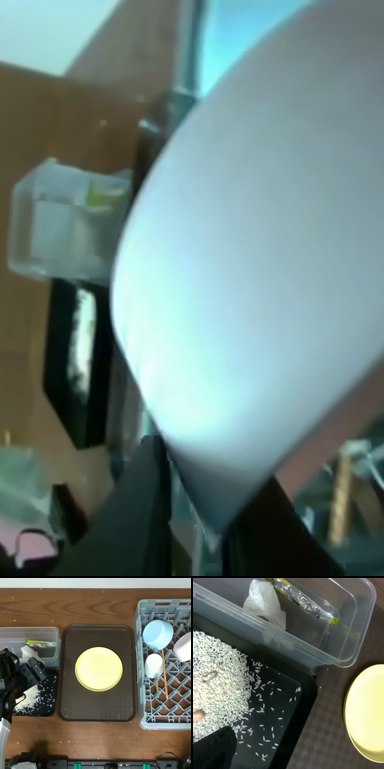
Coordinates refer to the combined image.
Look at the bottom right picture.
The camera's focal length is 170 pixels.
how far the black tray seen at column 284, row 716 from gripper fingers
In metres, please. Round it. 0.19
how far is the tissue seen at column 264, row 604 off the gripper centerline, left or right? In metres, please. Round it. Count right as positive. -0.07
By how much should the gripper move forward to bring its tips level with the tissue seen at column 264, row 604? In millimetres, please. 198
